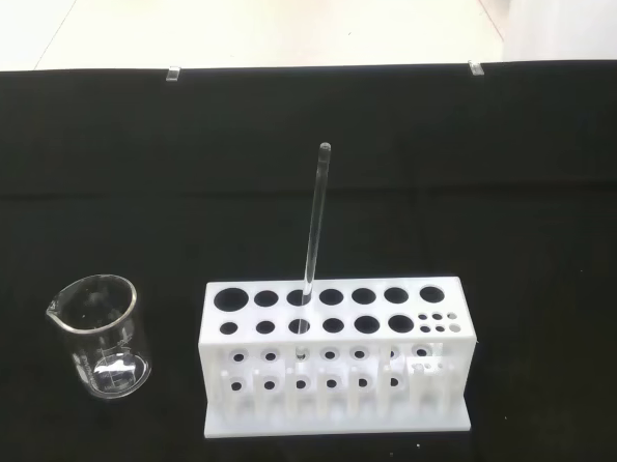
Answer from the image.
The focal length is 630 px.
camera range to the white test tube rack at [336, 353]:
0.54 m
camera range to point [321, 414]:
0.56 m
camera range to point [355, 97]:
0.99 m
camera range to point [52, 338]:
0.63 m
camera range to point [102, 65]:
2.45 m
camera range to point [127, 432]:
0.56 m
